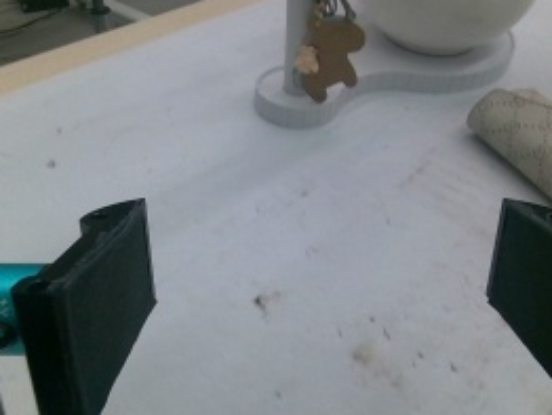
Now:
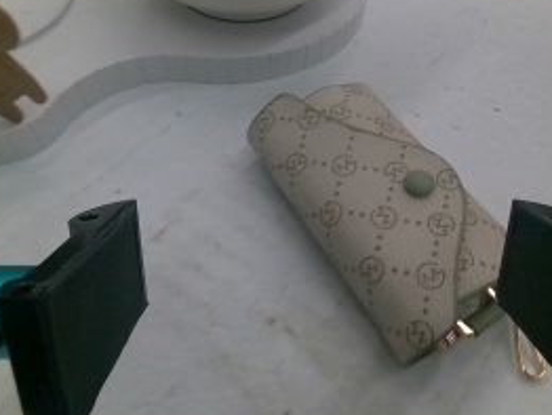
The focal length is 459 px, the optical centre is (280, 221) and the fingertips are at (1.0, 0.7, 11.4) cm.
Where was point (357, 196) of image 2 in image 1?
out of view
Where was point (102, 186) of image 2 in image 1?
[374, 142]
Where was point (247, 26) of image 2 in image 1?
[440, 58]
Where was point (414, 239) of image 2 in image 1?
out of view
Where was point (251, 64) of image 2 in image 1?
[451, 80]
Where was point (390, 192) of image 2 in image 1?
out of view
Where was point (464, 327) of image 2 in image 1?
out of view
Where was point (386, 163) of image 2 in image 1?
out of view
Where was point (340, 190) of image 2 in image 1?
[546, 139]
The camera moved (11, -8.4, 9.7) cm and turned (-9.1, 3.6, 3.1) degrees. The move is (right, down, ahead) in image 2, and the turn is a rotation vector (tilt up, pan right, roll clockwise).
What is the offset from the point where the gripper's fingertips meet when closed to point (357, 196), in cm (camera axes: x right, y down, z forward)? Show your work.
In image 1: out of view, so can't triangulate
Depth by eye: about 15.6 cm
Right of the camera = (x - centre x) * depth / focal length = (357 - 280) * 15.6 / 459 = 2.6 cm
Down from the camera = (y - centre y) * depth / focal length = (196 - 221) * 15.6 / 459 = -0.8 cm
From the fingertips = (right, down, depth) - fingertips = (2.6, -0.8, 15.6) - (1.0, 0.7, 11.4) = (1.6, -1.5, 4.2) cm
If I closed now, would that point be between the fingertips? no
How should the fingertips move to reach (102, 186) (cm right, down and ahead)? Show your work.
In image 1: (374, 142)
Lens distortion: small
Without the rotation = (374, 142) rotated by (9.1, -3.6, -3.1) degrees = (341, 61)
Disparity in x = 341 - 102 = 239 px
Pixels from centre = 341 - 280 = 61 px
Depth = (focal length * move right - pixels from centre * move ahead) / disparity = (459 * 11 - 61 * 9.7) / 239 = (5049 - 591.7) / 239 = 4457.3 / 239 = 18.6 cm
Right of the camera = (x - centre x) * depth / focal length = (102 - 280) * 18.6 / 459 = -7.2 cm
Down from the camera = (y - centre y) * depth / focal length = (186 - 221) * 18.6 / 459 = -1.4 cm
From the fingertips = (right, down, depth) - fingertips = (-7.2, -1.4, 18.6) - (1.0, 0.7, 11.4) = (-8.2, -2.1, 7.2) cm
If I closed now, would that point be between the fingertips? no
